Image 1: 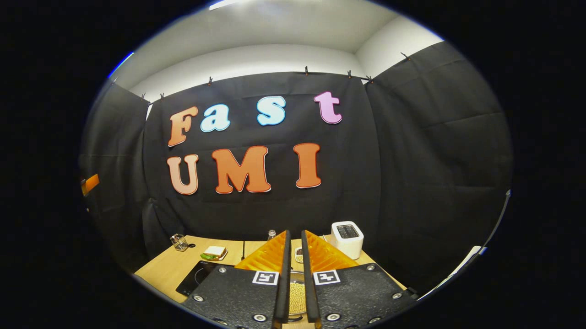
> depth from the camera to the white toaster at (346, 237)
~0.49 metres
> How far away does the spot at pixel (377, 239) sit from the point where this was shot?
~0.83 metres
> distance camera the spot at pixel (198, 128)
~0.76 metres
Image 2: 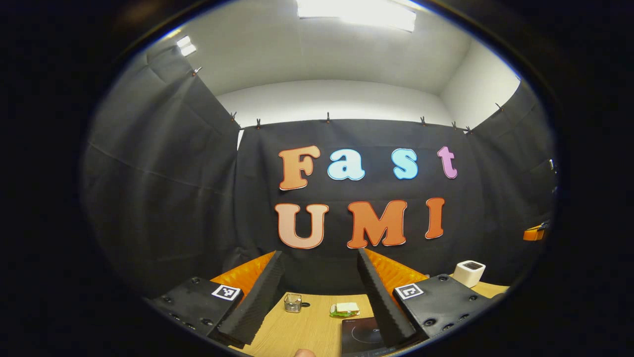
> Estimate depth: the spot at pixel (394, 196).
~0.82 metres
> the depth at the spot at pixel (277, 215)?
~0.91 metres
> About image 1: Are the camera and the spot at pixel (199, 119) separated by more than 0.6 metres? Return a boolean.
true
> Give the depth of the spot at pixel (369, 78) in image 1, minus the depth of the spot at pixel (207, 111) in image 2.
0.25 metres
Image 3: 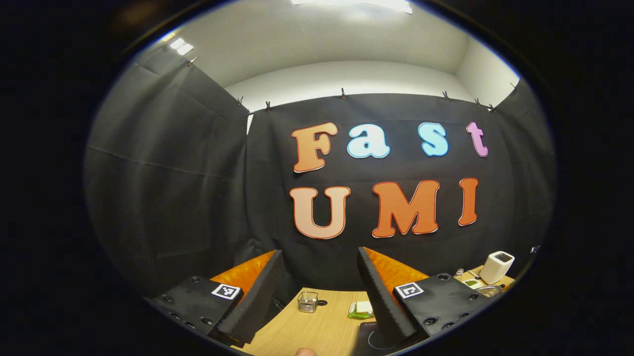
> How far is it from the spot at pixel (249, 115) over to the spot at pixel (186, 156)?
~0.72 metres
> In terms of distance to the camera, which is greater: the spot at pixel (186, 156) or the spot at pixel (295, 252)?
the spot at pixel (295, 252)
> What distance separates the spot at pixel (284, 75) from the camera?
~1.96 metres
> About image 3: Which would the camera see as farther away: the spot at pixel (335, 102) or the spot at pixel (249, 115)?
the spot at pixel (249, 115)
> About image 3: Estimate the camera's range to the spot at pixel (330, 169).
~0.80 metres
